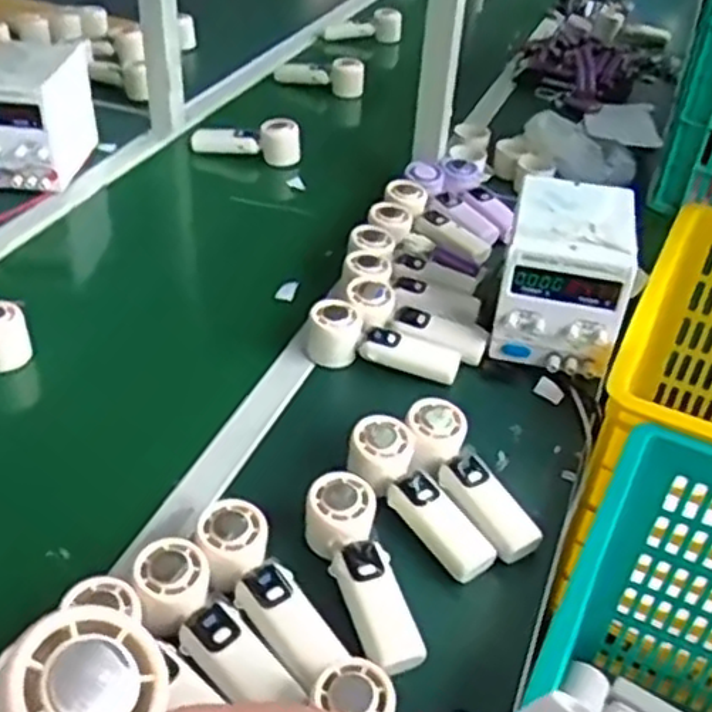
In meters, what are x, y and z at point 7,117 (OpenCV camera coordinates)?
(-0.454, -0.311, 1.093)

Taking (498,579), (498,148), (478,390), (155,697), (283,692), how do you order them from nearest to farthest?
(155,697), (283,692), (498,579), (478,390), (498,148)

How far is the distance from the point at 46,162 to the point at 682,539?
923mm

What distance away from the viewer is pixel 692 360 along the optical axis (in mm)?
1218

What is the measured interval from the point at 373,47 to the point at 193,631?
1417 mm

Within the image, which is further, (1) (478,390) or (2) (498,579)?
(1) (478,390)

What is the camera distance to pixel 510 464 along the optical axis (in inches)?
31.44

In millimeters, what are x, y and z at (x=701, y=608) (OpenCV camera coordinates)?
(369, 270, 882)

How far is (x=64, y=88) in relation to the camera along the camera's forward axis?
113.7cm

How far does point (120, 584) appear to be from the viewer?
2.004 feet

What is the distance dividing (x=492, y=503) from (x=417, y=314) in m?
0.270

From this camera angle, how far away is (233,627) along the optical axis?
61.3 centimetres

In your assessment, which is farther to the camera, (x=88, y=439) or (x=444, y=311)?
(x=88, y=439)

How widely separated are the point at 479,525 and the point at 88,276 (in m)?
0.799

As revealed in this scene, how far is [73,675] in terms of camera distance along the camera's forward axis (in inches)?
11.27

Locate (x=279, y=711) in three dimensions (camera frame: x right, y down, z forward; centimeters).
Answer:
(-3.0, 13.7, 32.0)

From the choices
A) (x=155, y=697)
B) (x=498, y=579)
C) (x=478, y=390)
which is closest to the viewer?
(x=155, y=697)

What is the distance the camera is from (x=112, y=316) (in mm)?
1312

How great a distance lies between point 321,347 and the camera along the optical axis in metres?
0.895

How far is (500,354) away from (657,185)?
1.338 ft

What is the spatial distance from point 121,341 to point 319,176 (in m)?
0.408

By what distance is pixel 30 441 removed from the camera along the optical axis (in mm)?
1253

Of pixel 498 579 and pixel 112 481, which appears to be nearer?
pixel 498 579
